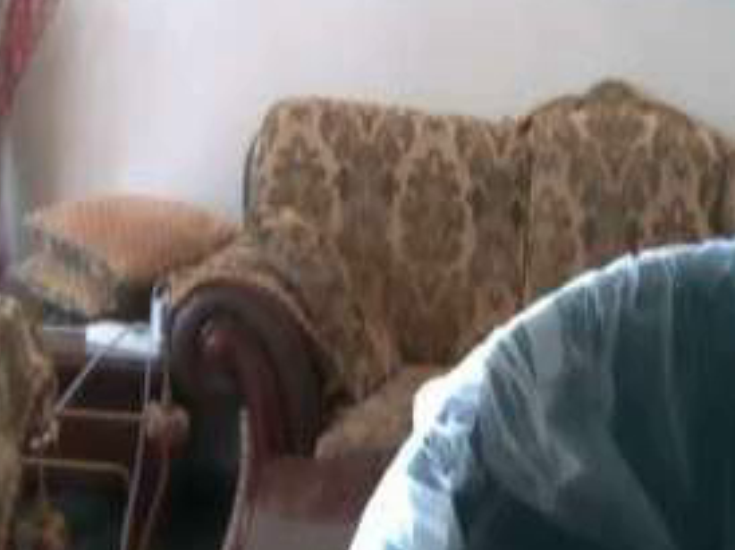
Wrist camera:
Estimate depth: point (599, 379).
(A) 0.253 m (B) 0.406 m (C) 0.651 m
A
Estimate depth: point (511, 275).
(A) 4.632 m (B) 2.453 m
B
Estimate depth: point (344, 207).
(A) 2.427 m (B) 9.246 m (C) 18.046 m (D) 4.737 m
A
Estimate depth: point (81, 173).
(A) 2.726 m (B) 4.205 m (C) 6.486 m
A
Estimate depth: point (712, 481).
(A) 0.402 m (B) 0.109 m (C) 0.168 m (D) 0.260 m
D
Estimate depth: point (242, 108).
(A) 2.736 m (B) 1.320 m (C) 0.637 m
A
